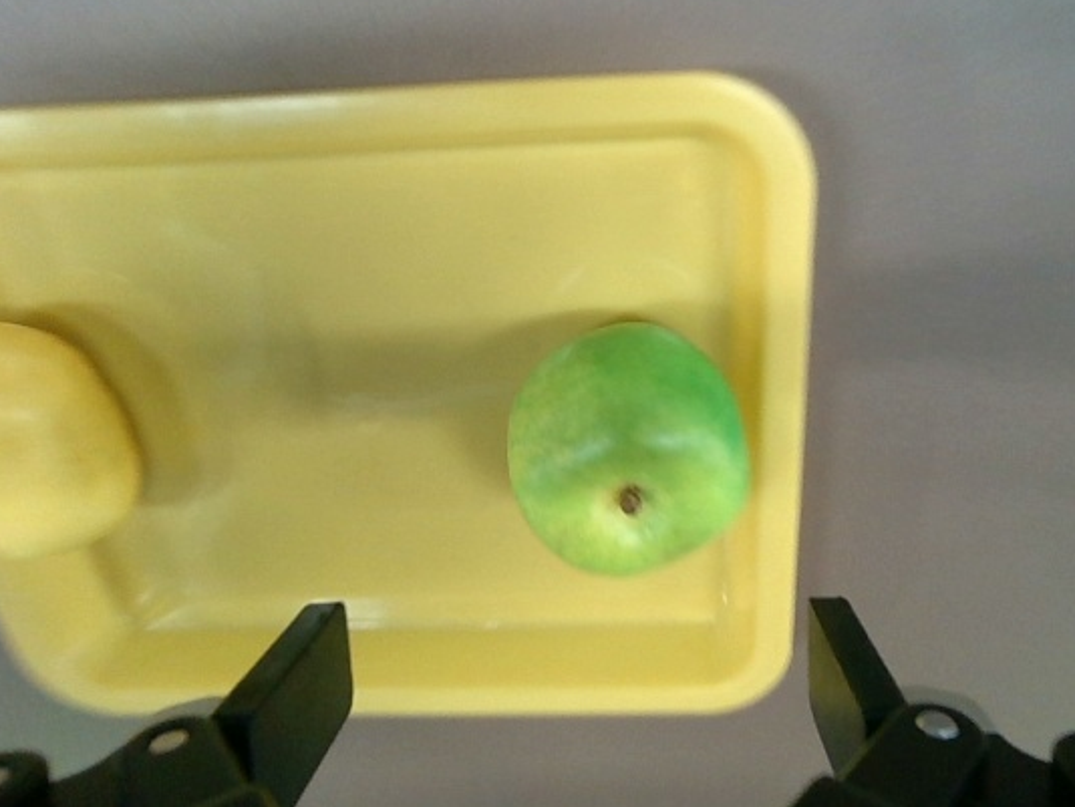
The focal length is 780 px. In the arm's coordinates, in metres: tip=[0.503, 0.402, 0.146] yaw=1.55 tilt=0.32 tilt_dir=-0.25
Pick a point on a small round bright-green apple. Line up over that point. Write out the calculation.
Small round bright-green apple: pixel (629, 439)
Going straight down, the gripper lands at: (609, 432)
Error right in the image ≈ 0.006 m
Error up in the image ≈ -0.002 m
Image right, in the arm's axes = (cos(yaw), sin(yaw)) = (cos(1.55), sin(1.55)) = (0.021, 1.000)
Image up, in the arm's axes = (-sin(yaw), cos(yaw)) = (-1.000, 0.021)
Move = error right × image right + error up × image up = 0.006 × (0.021, 1.000) + (-0.002) × (-1.000, 0.021) = (0.002, 0.006) m
Target = tip + move = (0.503, 0.402) + (0.002, 0.006) = (0.505, 0.408) m
Length of the move = √(0.002² + 0.006²) = 0.006 m
Lined up before the move (within 0.02 m)? 0.006 < 0.02, so yes
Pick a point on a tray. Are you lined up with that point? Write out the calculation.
Tray: pixel (315, 286)
Going straight down, the gripper lands at: (609, 432)
Error right in the image ≈ -0.112 m
Error up in the image ≈ 0.020 m
Image right, in the arm's axes = (cos(yaw), sin(yaw)) = (cos(1.55), sin(1.55)) = (0.021, 1.000)
Image up, in the arm's axes = (-sin(yaw), cos(yaw)) = (-1.000, 0.021)
Move = error right × image right + error up × image up = -0.112 × (0.021, 1.000) + 0.020 × (-1.000, 0.021) = (-0.022, -0.112) m
Target = tip + move = (0.503, 0.402) + (-0.022, -0.112) = (0.481, 0.290) m
Length of the move = √((-0.022)² + (-0.112)²) = 0.114 m
Lined up (within 0.02 m)? 0.114 ≥ 0.02, so no
